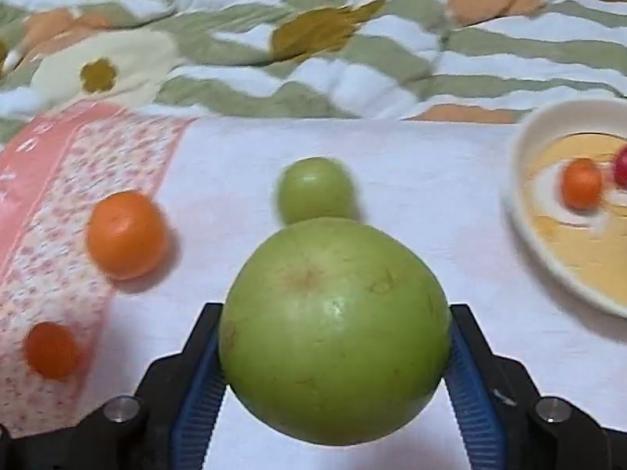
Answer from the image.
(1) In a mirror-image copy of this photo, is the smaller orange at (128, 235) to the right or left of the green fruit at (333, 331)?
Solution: right
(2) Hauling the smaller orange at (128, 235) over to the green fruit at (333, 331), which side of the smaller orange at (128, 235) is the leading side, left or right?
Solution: right
